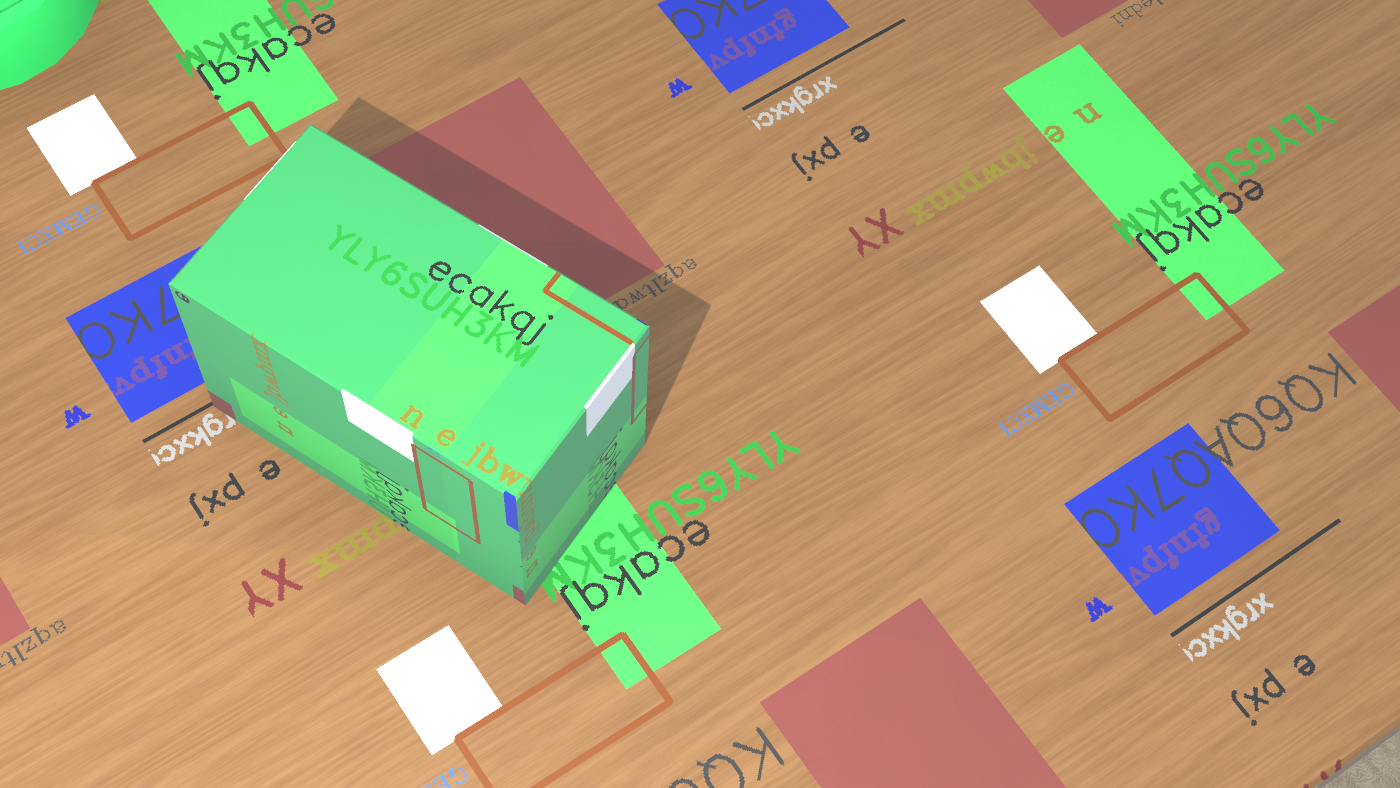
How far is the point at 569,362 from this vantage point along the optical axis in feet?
1.93

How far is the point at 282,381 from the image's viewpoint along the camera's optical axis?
60.6 cm

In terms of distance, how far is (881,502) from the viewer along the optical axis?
0.66 metres

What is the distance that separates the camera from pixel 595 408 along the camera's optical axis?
59.2cm

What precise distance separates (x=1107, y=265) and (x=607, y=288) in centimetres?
16.5

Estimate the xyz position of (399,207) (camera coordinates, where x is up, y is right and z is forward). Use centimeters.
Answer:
(5.3, -8.6, 60.9)

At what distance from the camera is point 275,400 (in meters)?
0.62

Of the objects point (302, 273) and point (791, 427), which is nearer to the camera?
point (302, 273)

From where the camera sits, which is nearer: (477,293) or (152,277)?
(477,293)

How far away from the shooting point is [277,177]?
2.008 ft

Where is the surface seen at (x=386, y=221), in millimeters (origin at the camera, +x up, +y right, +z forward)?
(49, -89, 607)

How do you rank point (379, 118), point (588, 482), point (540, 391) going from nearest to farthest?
point (540, 391) → point (588, 482) → point (379, 118)

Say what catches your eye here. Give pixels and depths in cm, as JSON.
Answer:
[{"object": "box", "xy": [417, 360], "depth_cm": 58.8}]

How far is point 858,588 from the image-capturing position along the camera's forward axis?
2.129 ft

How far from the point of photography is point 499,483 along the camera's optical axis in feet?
1.88

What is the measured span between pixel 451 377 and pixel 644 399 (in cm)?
7.2

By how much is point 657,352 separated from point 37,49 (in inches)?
9.12

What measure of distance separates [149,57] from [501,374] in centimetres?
21.9
